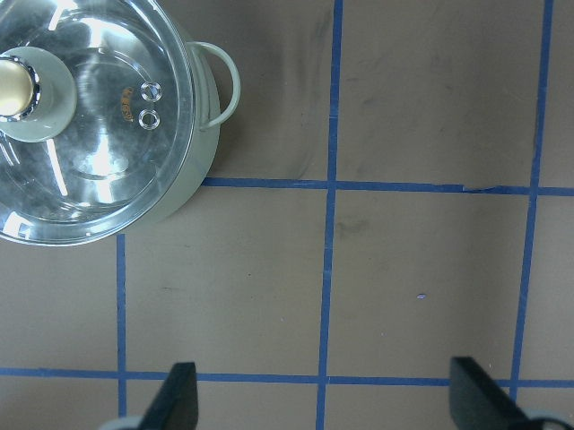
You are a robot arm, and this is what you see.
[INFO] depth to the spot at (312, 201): 48.0 cm
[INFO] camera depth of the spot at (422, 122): 47.1 cm
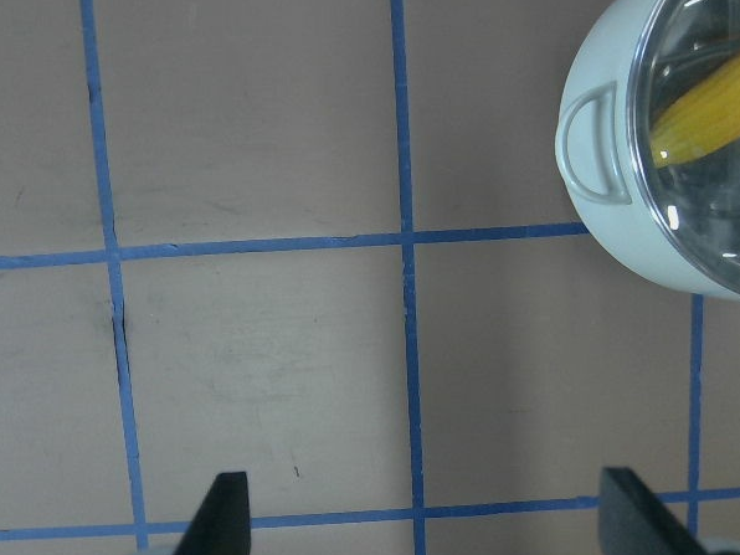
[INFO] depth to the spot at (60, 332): 47.7 cm
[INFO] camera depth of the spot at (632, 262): 40.3 cm
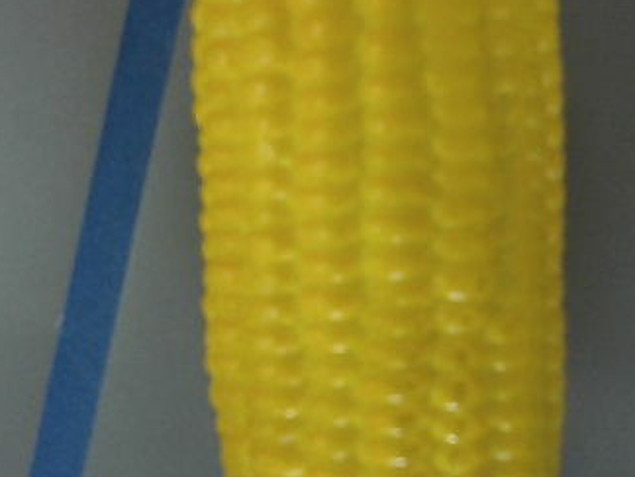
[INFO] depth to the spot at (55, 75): 16.4 cm
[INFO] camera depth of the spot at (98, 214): 16.5 cm
